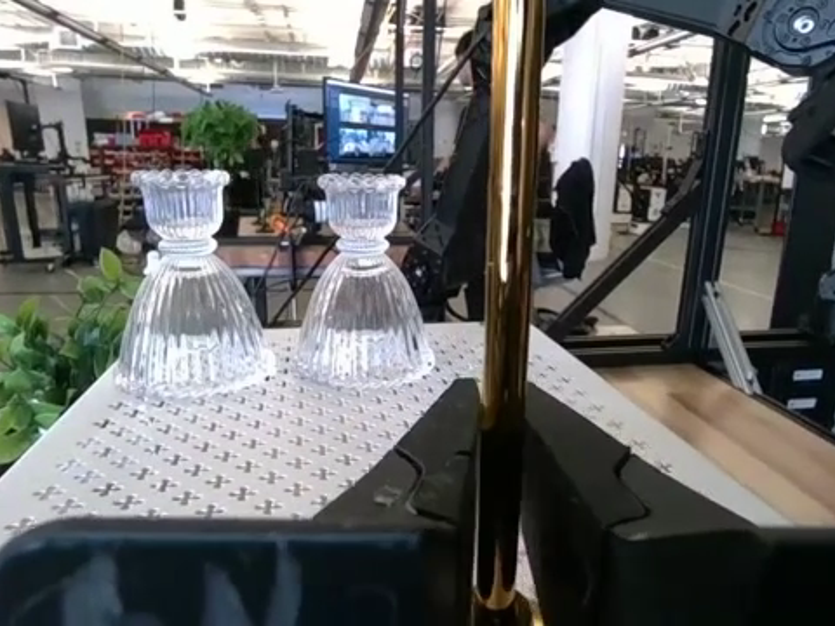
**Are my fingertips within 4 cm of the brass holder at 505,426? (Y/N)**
Y

